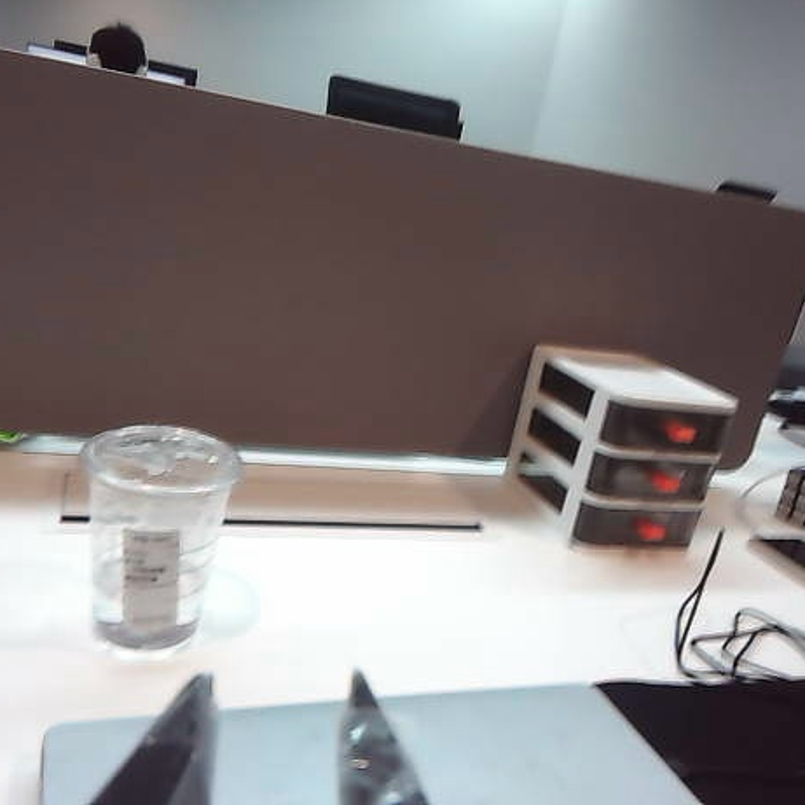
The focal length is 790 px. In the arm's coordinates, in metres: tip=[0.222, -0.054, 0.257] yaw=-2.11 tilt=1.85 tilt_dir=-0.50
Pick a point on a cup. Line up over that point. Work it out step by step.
Cup: pixel (159, 481)
Spot straight below the gripper: below the picture
Error right in the picture: about -0.089 m
Error up in the picture: about 0.335 m
Picture right, in the arm's axes = (cos(yaw), sin(yaw)) = (cos(-2.11), sin(-2.11)) = (-0.513, -0.858)
Picture up, in the arm's axes = (-sin(yaw), cos(yaw)) = (0.858, -0.513)
Move = error right * picture right + error up * picture up = -0.089 * (-0.513, -0.858) + 0.335 * (0.858, -0.513) = (0.333, -0.095) m
Target = tip + move = (0.222, -0.054) + (0.333, -0.095) = (0.555, -0.149) m
Length of the move = sqrt(0.333^2 + (-0.095)^2) = 0.346 m
Lined up already (within 0.02 m)? 0.346 >= 0.02, so no
